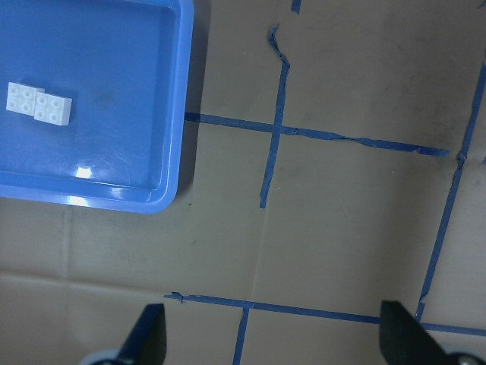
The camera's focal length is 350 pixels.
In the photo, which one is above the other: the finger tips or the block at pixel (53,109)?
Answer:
The block at pixel (53,109).
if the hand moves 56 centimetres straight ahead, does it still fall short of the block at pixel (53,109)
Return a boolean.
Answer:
False
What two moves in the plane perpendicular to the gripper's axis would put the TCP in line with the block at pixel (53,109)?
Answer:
Left: 9.2 inches / up: 4.5 inches.
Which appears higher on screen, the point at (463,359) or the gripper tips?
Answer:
The gripper tips.
